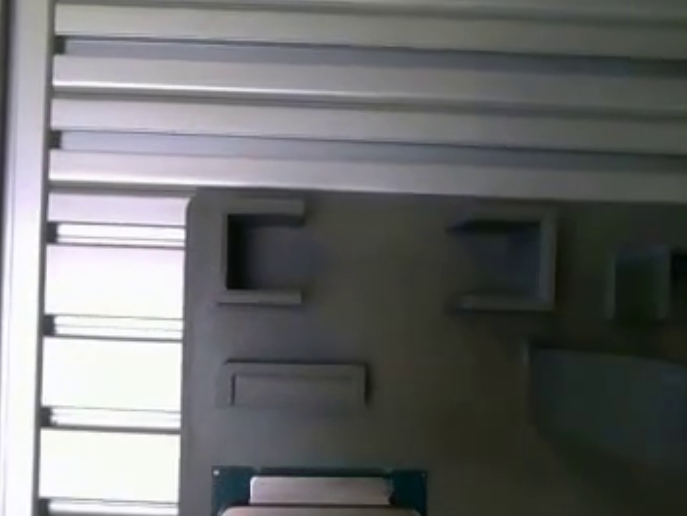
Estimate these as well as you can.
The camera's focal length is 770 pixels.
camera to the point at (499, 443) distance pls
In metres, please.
0.323 m

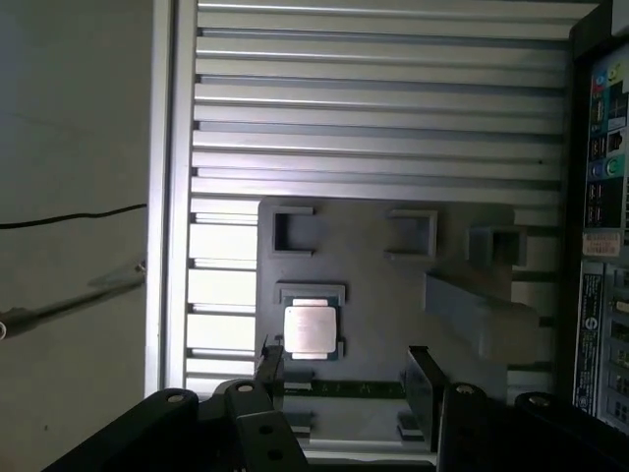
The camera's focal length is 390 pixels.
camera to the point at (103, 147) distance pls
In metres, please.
1.163 m

